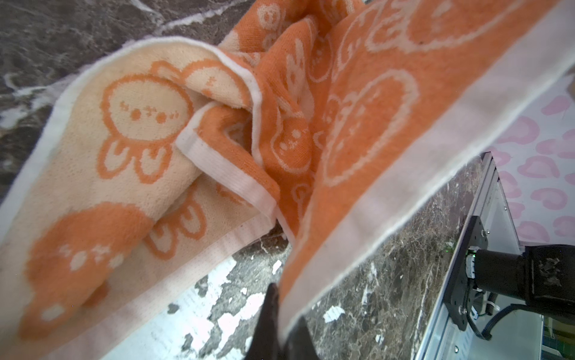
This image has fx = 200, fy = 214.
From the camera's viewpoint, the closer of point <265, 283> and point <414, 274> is point <265, 283>.
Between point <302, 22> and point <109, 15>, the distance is 13 centimeters.
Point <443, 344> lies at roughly 30 centimeters from the camera.
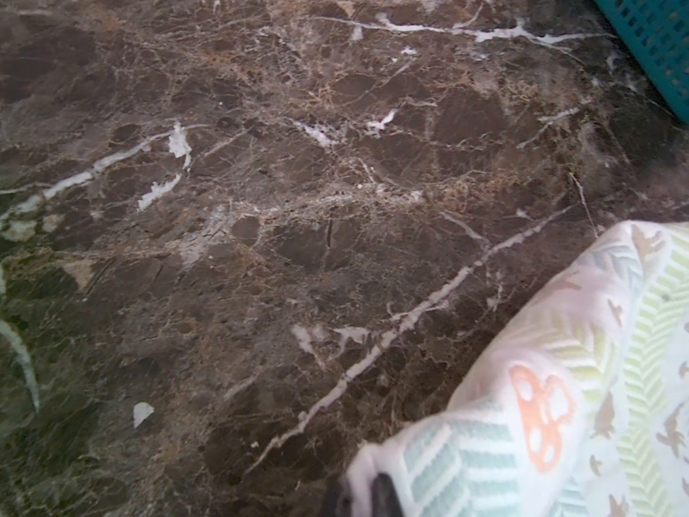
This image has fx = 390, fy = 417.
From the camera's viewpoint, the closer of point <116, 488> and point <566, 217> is point <116, 488>.
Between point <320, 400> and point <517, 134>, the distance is 24 centimeters.
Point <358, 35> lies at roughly 30 centimeters from the camera.
